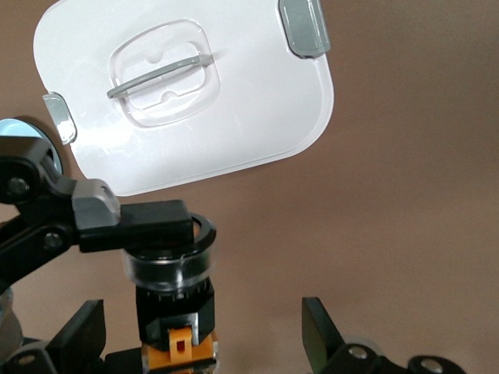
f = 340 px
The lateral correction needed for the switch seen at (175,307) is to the left.
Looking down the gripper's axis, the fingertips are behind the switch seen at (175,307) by 0.08 m.
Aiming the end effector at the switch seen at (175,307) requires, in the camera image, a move down.
